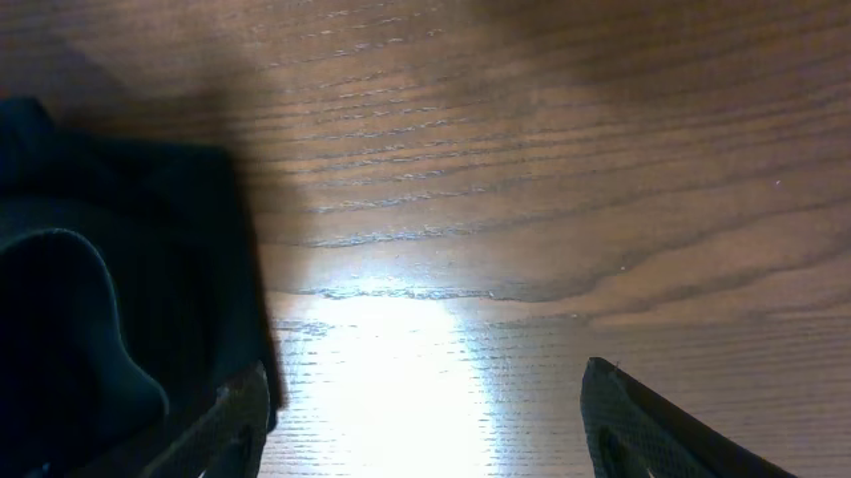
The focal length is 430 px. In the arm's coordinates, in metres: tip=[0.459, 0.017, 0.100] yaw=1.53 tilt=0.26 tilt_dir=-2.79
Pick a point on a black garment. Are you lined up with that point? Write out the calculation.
Black garment: at (130, 310)
Where the gripper would land: (446, 268)
Offset right in the picture: about -0.110 m
Offset up in the picture: about -0.002 m
Picture right, in the arm's axes = (cos(yaw), sin(yaw)) = (cos(1.53), sin(1.53)) = (0.041, 0.999)
Picture up, in the arm's axes = (-sin(yaw), cos(yaw)) = (-0.999, 0.041)
Move = offset right * picture right + offset up * picture up = -0.110 * (0.041, 0.999) + (-0.002) * (-0.999, 0.041) = (-0.003, -0.110) m
Goal = tip + move = (0.459, 0.017) + (-0.003, -0.110) = (0.456, -0.093) m
Length of the move = sqrt((-0.003)^2 + (-0.110)^2) = 0.110 m
Lined up (within 0.02 m)? 0.110 >= 0.02, so no
